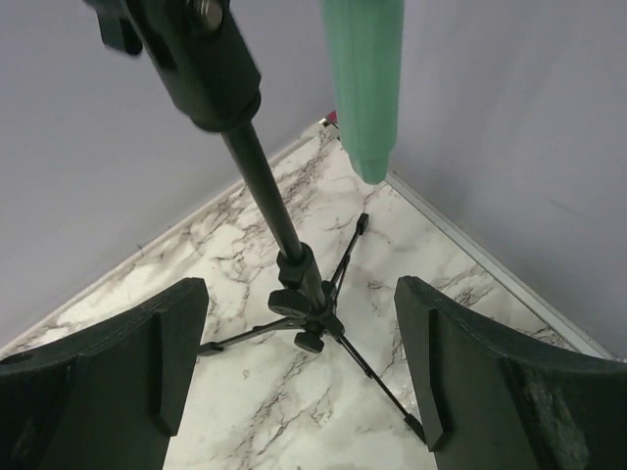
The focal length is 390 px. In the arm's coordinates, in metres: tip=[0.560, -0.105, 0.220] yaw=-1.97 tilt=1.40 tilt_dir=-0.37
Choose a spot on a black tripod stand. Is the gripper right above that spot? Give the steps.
Black tripod stand: pixel (203, 63)
Where the gripper would land: (345, 378)
Offset right in the picture: about -0.006 m
Offset up in the picture: about 0.018 m
Picture right, in the arm's axes = (cos(yaw), sin(yaw)) = (cos(-1.97), sin(-1.97)) = (-0.389, -0.921)
Picture up, in the arm's axes = (-sin(yaw), cos(yaw)) = (0.921, -0.389)
Move = offset right * picture right + offset up * picture up = -0.006 * (-0.389, -0.921) + 0.018 * (0.921, -0.389) = (0.019, -0.001) m
Goal = tip + move = (0.560, -0.105) + (0.019, -0.001) = (0.579, -0.106) m
Distance to move = sqrt(0.019^2 + (-0.001)^2) = 0.019 m
Lined up (within 0.02 m)? 0.019 < 0.02, so yes
